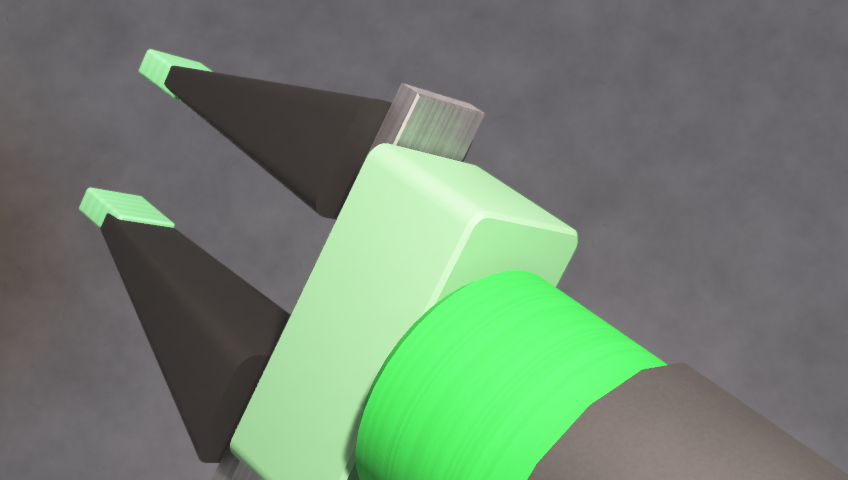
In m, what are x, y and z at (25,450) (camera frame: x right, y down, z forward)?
(-0.386, 0.204, 1.418)

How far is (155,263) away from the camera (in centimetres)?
34.4

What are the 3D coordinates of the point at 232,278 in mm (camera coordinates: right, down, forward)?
(-47, 9, 356)

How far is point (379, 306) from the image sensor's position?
291mm

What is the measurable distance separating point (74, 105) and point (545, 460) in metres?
1.341

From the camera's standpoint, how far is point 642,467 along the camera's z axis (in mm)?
246

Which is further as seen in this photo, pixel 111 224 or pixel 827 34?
pixel 827 34

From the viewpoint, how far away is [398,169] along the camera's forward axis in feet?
0.960

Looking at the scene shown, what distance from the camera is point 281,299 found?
1462mm

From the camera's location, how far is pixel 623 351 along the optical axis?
0.893 feet

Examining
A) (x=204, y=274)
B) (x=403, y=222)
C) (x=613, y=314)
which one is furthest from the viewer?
(x=613, y=314)

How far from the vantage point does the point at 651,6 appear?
1557mm

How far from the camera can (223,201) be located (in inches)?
58.78

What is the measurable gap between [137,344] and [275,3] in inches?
15.45

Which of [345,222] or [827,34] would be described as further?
[827,34]

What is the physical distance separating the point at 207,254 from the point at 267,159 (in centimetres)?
5.4

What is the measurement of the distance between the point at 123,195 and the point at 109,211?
14 mm

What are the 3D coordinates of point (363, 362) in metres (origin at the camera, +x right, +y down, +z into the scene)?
(-0.012, 0.024, 0.292)

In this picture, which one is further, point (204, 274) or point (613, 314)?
point (613, 314)

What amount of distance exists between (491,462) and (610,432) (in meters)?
0.023

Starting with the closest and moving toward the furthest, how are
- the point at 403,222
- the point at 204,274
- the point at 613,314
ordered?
1. the point at 403,222
2. the point at 204,274
3. the point at 613,314

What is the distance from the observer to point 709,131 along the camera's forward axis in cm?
151.5
